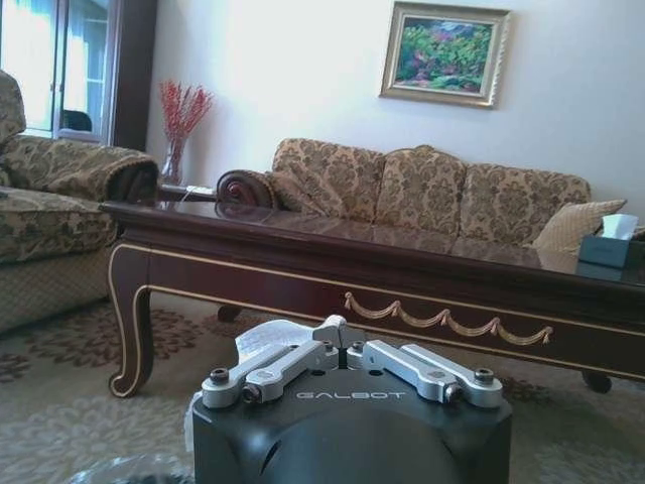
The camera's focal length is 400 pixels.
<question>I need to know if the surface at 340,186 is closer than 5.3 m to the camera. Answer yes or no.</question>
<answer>Yes</answer>
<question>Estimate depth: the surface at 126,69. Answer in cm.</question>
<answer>277.3 cm</answer>
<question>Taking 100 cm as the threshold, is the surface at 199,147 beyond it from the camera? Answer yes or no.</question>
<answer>Yes</answer>
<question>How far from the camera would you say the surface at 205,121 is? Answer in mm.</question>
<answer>3056 mm</answer>
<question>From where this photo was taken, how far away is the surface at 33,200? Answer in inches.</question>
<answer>48.5 in</answer>
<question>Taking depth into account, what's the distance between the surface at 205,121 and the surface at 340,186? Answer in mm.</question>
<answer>1255 mm</answer>
